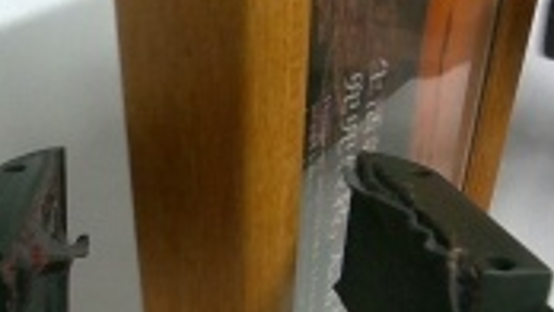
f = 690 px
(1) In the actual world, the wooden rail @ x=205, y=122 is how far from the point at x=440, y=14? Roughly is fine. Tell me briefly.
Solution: Looks like 7 centimeters.
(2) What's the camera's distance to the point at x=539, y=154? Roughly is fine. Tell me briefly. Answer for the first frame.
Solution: 29 centimeters from the camera.
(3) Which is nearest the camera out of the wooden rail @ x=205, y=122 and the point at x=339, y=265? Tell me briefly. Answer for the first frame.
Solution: The wooden rail @ x=205, y=122, by the look of it.
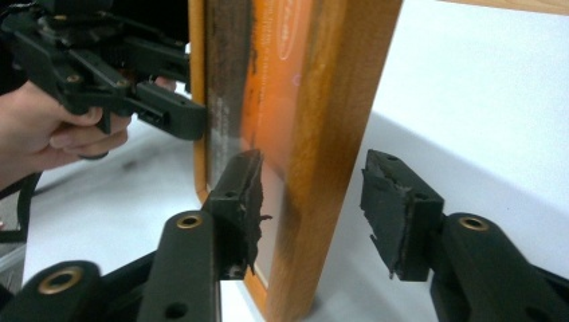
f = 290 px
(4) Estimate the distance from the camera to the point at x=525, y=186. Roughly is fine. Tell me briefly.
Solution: Close to 17 centimeters.
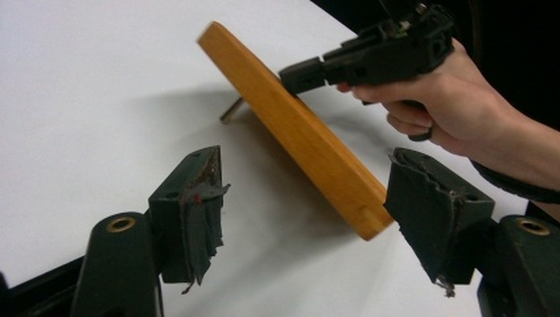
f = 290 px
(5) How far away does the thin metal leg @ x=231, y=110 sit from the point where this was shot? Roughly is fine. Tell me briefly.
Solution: Around 26 centimeters.
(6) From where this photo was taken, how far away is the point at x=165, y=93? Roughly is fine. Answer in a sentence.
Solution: The depth is 26 centimeters.
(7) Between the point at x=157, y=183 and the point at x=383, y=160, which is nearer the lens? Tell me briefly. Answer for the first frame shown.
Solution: The point at x=157, y=183, it seems.
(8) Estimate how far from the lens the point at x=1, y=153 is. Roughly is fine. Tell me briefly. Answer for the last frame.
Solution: 17 centimeters from the camera.
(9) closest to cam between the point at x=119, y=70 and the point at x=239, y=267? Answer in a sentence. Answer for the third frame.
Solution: It looks like the point at x=239, y=267 is nearer.
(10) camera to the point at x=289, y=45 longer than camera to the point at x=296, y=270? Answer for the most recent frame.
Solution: yes
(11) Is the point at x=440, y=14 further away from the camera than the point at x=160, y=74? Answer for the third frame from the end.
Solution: yes
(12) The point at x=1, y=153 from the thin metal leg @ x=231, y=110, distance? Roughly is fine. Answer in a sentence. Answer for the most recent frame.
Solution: I get 16 centimeters.
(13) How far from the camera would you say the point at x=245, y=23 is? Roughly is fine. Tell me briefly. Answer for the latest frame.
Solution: 40 centimeters from the camera.
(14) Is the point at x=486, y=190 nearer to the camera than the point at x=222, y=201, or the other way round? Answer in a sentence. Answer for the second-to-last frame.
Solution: The point at x=222, y=201 is nearer the lens.
